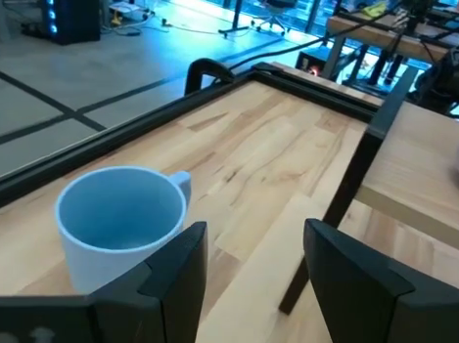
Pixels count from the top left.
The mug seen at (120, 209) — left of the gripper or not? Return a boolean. true
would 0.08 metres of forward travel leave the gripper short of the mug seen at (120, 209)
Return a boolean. true
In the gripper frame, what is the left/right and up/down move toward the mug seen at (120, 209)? 0.099 metres left, then 0.060 metres down
